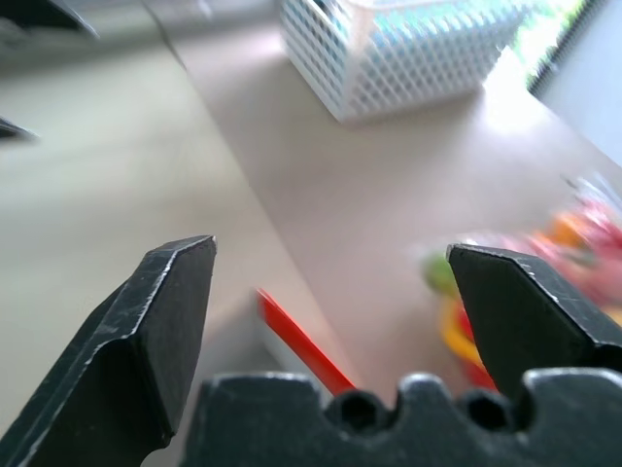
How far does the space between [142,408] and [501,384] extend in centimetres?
6.8

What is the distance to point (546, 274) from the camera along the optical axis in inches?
2.78

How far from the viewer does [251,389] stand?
51 mm

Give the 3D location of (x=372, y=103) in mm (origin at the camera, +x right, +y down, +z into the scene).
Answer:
(68, -134, 394)

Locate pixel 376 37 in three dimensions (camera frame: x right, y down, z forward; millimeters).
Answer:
(63, -176, 342)

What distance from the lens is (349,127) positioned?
37.8cm

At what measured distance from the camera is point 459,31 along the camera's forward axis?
39.1 centimetres

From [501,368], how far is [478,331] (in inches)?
0.48

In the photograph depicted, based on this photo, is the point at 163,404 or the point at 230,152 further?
the point at 230,152

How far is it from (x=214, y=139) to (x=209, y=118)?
0.100ft

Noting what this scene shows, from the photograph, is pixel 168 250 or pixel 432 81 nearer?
pixel 168 250

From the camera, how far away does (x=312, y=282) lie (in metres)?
0.269

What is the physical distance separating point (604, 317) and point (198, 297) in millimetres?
78

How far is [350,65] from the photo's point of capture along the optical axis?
1.148 ft

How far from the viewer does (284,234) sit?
29.1cm

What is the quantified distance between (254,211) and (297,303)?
85mm

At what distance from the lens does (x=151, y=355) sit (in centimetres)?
6.0

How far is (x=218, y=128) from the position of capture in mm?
353

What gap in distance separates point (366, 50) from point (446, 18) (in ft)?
0.318

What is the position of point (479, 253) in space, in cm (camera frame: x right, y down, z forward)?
(4.0, 0.5, 8.8)

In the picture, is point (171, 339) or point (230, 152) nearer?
point (171, 339)
